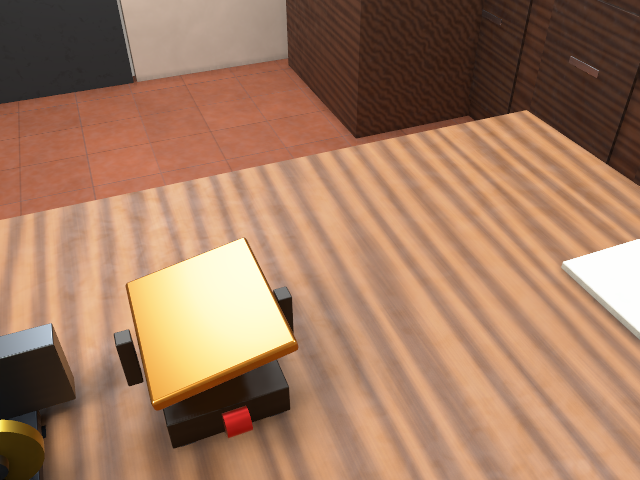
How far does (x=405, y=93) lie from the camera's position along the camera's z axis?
2.943 metres

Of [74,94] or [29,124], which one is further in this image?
[74,94]

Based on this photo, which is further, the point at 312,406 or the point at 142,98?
the point at 142,98

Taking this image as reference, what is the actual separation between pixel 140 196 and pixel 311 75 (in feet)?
7.634

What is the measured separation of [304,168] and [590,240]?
585 millimetres

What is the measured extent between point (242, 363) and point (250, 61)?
3.280m

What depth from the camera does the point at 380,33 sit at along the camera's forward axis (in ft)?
8.866

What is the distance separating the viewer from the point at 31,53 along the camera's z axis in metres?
3.224

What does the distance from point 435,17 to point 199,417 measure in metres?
2.453

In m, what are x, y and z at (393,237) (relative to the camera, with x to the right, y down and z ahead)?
(0.135, -0.005, 1.113)

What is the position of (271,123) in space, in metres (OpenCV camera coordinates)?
(-0.251, -0.602, 3.121)

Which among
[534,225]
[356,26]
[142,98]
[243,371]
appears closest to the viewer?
[243,371]

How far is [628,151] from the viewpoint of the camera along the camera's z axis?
225.3 cm

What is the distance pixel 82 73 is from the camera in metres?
3.382

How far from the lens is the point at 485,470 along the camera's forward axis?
29.45 inches

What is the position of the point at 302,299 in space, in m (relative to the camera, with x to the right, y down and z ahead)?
(-0.029, 0.097, 0.987)

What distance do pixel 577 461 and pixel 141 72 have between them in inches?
130.40

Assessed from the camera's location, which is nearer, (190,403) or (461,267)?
(190,403)

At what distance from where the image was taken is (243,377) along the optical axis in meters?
0.800

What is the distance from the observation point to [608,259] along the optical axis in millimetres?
1038

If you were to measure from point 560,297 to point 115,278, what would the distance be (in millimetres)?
743

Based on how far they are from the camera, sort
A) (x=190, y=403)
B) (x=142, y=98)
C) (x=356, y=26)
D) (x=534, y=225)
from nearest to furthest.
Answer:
(x=190, y=403)
(x=534, y=225)
(x=356, y=26)
(x=142, y=98)

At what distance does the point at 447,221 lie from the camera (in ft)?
3.776
